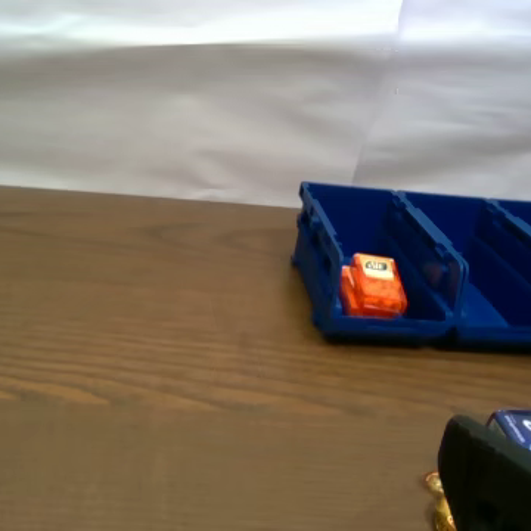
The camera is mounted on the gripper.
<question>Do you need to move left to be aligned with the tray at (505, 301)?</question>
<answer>No</answer>
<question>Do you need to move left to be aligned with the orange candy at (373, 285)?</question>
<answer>No</answer>
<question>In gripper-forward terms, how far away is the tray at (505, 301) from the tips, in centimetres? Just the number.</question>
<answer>32.8</answer>
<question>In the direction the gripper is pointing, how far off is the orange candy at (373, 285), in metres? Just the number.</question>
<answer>0.282</answer>
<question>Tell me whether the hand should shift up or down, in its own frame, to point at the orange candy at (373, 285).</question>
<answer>down</answer>
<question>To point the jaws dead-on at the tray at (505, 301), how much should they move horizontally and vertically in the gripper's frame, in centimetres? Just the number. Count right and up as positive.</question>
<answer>26.4, -15.3</answer>
